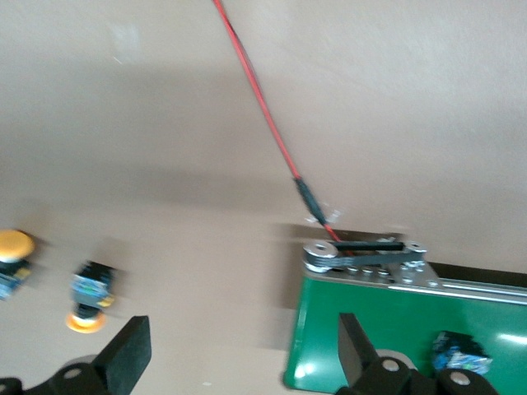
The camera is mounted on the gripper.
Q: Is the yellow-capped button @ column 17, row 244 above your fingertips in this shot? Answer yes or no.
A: yes
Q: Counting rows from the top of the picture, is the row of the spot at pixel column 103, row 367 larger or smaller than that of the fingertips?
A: larger
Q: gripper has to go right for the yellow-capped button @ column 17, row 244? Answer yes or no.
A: no
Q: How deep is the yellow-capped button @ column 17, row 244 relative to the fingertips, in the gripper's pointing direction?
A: approx. 18.5 cm
